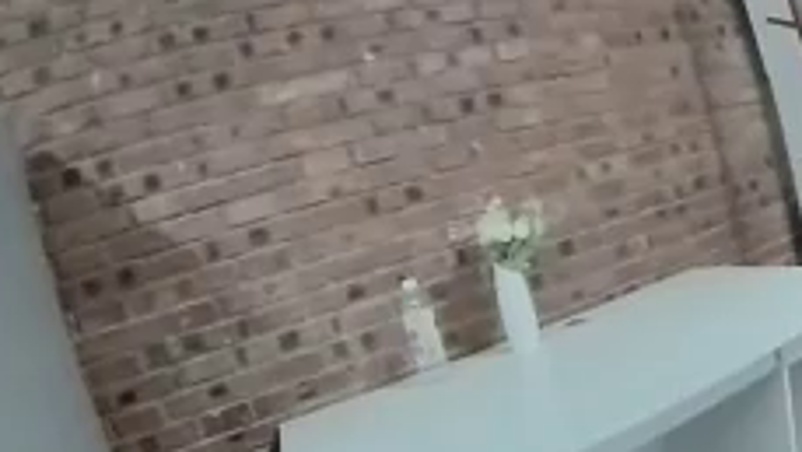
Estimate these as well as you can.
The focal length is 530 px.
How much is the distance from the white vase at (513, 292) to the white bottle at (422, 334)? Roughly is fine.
21 centimeters
